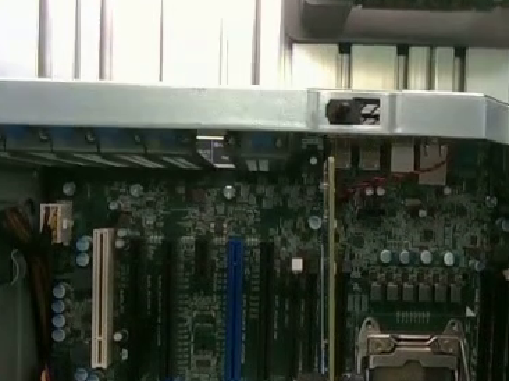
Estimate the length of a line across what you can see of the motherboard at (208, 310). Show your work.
True size ≈ 27.2 cm
Edges: (54, 328), (478, 281)
Size in pixels = √((478 − 54)² + (328 − 281)²) = 427 px
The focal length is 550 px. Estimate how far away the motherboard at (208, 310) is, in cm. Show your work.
Distance from the camera = focal length × true size / size in pixels = 550 × 27.2 / 427 = 35.0 cm
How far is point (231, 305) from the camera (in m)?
0.349
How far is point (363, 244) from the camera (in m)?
0.354
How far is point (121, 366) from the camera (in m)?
0.348
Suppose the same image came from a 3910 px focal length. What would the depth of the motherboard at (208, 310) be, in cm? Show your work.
Distance from the camera = focal length × true size / size in pixels = 3910 × 27.2 / 427 = 249.1 cm
